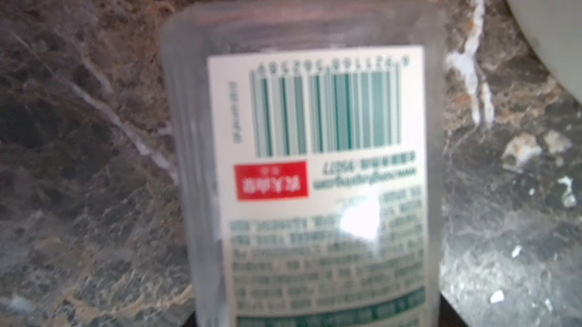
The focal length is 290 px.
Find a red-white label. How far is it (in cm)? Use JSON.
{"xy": [265, 180], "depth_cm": 5.0}
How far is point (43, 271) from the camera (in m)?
0.13
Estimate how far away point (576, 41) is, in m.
0.09
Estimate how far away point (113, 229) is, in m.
0.12
